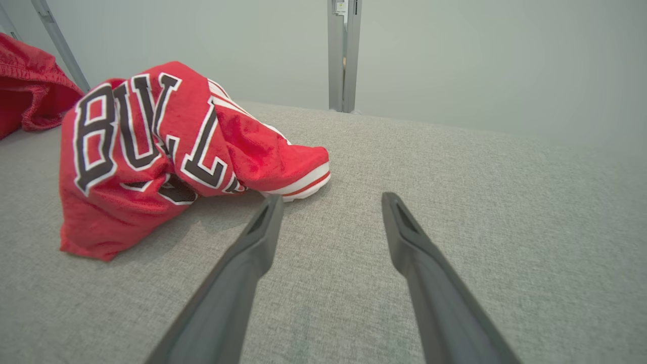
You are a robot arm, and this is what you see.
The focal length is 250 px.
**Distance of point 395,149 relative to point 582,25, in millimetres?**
519 mm

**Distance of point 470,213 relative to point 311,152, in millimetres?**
142 mm

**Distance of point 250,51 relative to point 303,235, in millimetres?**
659 mm

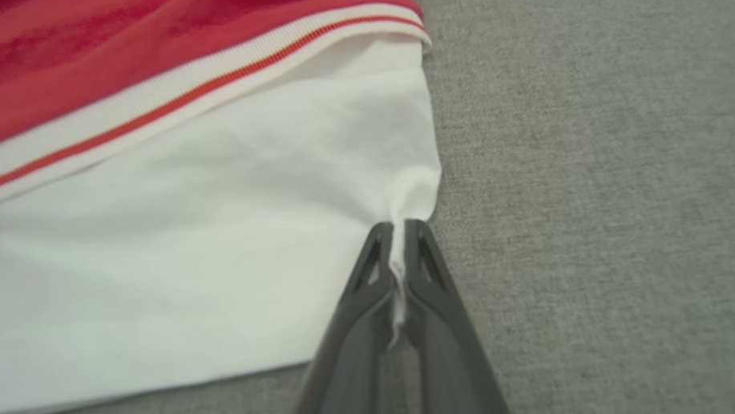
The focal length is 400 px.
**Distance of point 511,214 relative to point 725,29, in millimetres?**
120 mm

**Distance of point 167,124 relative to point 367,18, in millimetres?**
69 mm

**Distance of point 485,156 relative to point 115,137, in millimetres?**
106 mm

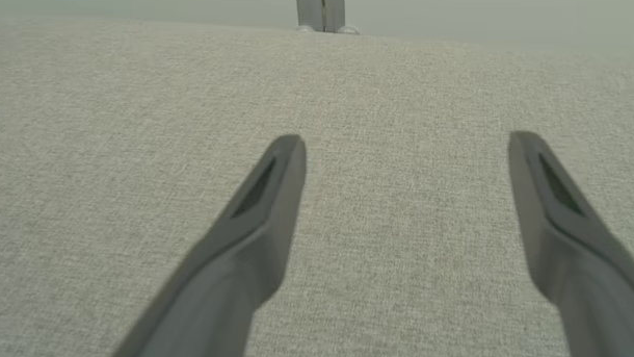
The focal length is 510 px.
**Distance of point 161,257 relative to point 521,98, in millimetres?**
254 mm

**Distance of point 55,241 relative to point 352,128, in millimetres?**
169 mm

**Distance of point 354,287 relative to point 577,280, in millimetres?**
167 mm

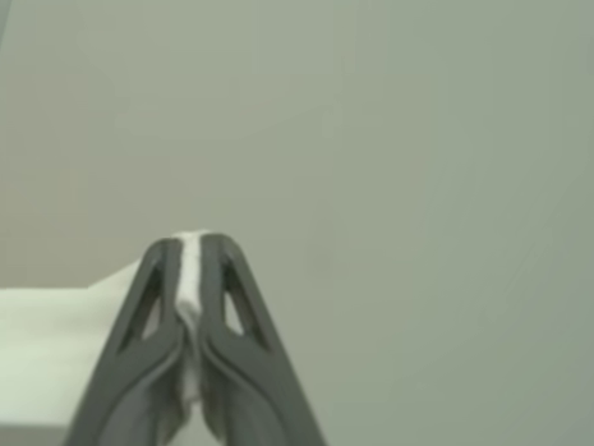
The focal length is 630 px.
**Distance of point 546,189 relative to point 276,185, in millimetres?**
224 mm

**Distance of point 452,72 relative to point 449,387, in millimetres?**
269 mm

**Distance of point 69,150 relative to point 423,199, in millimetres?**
302 mm

